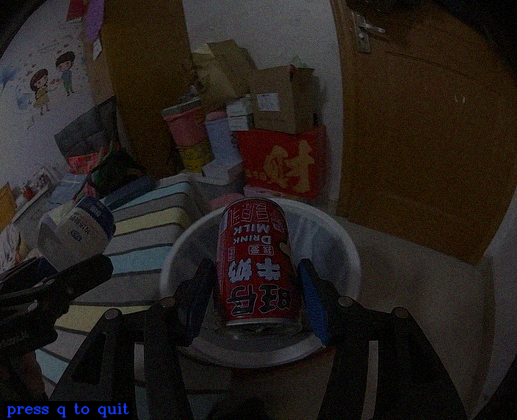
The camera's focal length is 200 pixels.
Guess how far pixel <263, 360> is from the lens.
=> 0.131 metres.
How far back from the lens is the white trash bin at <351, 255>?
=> 0.201 metres.
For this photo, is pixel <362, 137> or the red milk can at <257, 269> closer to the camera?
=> The red milk can at <257, 269>.
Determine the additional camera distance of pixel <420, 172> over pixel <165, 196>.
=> 0.167 metres.
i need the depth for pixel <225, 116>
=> 0.871 metres.
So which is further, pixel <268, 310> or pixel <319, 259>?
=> Pixel <319, 259>.
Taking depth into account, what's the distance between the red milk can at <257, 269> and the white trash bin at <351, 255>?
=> 0.154 metres.
